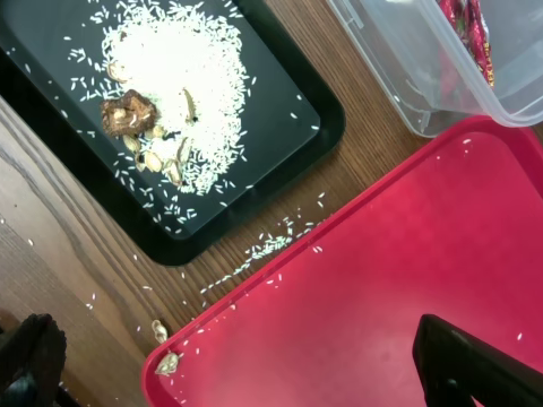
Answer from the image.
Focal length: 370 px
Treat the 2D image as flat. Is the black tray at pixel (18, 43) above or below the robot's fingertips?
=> Above
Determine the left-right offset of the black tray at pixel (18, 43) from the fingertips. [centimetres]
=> Left 17.9 cm
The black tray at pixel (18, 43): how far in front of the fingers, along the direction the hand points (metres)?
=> 0.251 m
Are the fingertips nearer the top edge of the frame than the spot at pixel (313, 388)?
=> Yes
